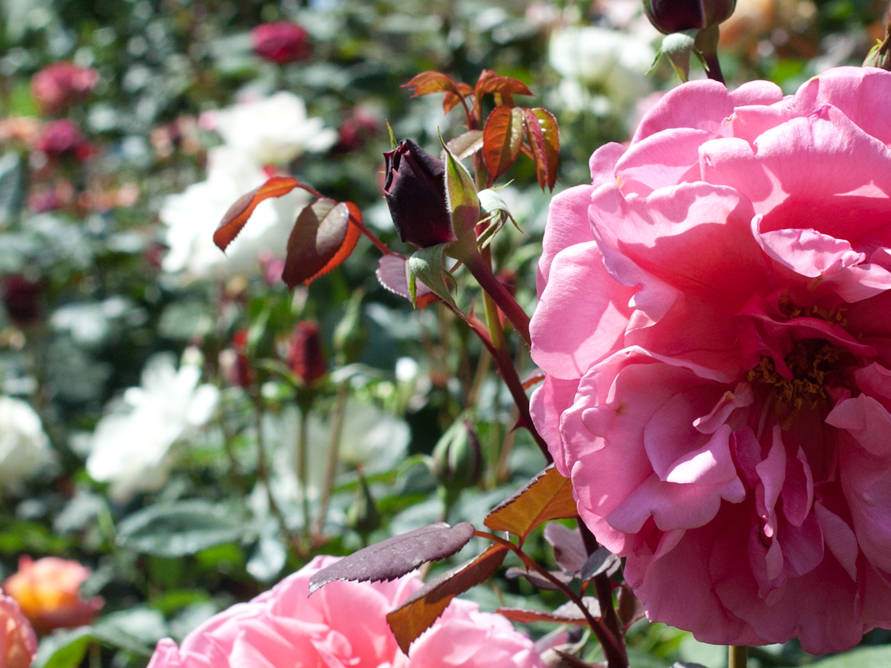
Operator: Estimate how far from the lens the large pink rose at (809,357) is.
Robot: Estimated at 46.8 centimetres.
